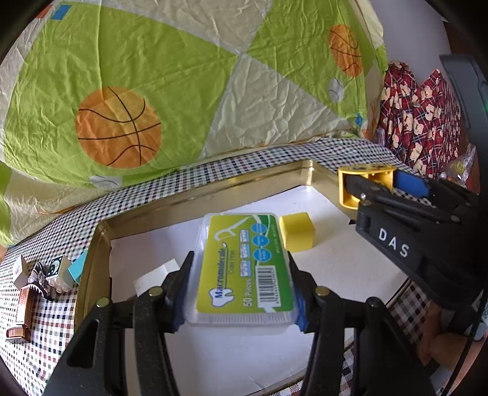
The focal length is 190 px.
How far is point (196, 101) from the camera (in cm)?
27.7
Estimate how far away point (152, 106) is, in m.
0.25
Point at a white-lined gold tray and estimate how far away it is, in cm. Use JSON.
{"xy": [183, 198], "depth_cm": 20.6}
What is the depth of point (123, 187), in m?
0.34
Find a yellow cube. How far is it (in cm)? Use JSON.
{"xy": [297, 231], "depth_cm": 16.0}
